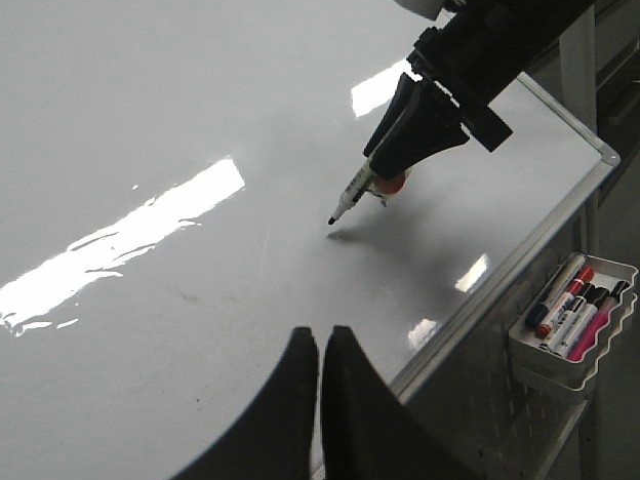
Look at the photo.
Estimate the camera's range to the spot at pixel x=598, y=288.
65.0 cm
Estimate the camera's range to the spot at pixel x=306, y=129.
47.5 cm
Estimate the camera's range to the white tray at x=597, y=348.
57.6 cm
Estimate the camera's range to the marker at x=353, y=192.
39.6 cm
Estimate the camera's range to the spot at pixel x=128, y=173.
39.2 cm
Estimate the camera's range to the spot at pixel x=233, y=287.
38.0 cm
